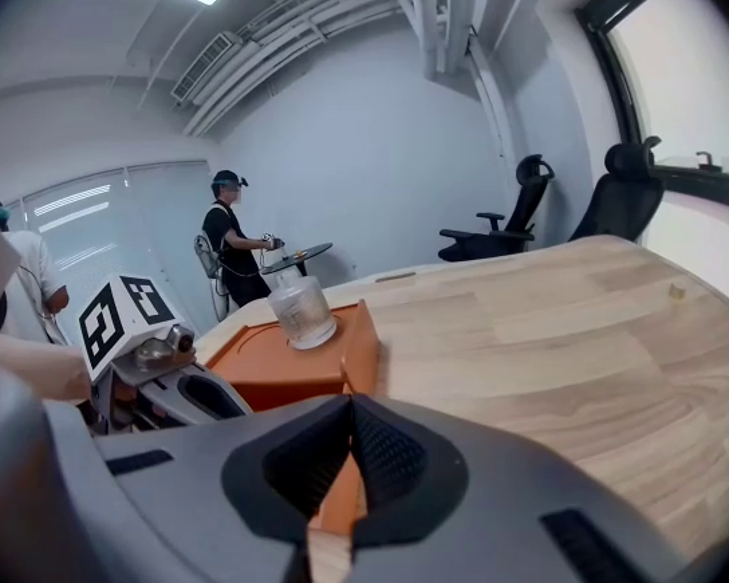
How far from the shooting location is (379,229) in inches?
82.95

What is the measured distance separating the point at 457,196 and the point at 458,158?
1.144 ft

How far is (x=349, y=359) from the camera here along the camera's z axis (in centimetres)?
19.2

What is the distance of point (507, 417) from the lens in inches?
6.04

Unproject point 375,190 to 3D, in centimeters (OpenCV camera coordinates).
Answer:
(12.4, -101.6, 192.8)

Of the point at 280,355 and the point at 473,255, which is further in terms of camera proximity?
the point at 473,255

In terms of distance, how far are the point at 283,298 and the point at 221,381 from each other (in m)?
0.116

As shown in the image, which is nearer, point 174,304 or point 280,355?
point 280,355

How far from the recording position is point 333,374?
188mm

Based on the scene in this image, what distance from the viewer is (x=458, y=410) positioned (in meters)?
0.181

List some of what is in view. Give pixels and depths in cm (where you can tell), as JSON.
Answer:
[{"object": "orange box", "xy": [302, 374], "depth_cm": 20.1}, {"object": "person", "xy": [233, 241], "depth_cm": 129.3}, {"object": "clear jar", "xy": [304, 311]}]

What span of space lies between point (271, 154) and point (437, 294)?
8.399 ft

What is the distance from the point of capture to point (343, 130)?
1719mm

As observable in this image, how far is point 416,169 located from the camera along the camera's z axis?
1.742 meters

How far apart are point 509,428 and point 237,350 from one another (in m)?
0.369

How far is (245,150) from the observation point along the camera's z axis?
6.552ft

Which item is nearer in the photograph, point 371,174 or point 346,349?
point 346,349

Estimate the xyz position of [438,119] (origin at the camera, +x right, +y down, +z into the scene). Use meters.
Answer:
(0.698, -1.555, 1.478)
